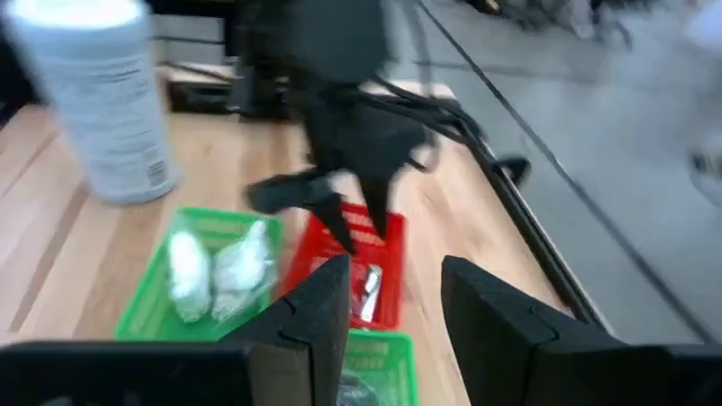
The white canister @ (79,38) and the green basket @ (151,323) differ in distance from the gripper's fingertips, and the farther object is the white canister.
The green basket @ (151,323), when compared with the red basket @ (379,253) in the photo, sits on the left.
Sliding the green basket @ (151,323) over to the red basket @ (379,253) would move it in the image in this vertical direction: up.
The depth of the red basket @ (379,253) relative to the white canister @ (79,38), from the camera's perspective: farther.
